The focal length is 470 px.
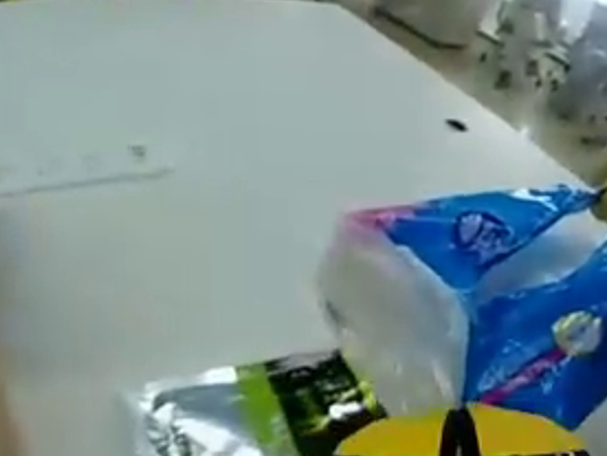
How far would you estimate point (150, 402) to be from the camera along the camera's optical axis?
22.1cm

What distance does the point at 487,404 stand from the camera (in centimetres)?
10.9

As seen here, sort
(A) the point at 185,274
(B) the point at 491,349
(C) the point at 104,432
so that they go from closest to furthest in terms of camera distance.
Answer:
1. (B) the point at 491,349
2. (C) the point at 104,432
3. (A) the point at 185,274

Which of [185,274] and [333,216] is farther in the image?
[333,216]

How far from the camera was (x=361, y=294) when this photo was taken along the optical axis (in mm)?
139

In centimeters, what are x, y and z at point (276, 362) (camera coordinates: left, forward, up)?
(1.8, 25.3, -7.3)

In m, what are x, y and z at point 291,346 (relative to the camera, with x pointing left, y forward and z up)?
(0.010, 0.265, -0.068)

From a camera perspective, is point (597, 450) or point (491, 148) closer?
point (597, 450)

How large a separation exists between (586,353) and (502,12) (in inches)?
155.37

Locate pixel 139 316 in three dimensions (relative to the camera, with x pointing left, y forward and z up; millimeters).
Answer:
(102, 265, -52)

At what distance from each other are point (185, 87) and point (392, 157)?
249 mm

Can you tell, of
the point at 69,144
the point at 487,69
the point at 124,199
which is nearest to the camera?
the point at 124,199

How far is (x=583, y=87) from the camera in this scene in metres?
2.83

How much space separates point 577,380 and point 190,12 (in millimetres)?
802

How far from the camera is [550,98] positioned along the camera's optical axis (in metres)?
3.08

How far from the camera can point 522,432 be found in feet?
0.28

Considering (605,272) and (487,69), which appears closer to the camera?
(605,272)

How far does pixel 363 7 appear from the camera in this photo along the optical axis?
398.2 centimetres

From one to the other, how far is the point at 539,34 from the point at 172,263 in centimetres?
363.4

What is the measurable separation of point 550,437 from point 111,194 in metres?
0.34

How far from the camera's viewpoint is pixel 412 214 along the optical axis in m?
0.14

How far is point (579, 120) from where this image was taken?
286.2 cm

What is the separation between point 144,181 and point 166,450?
0.22 metres
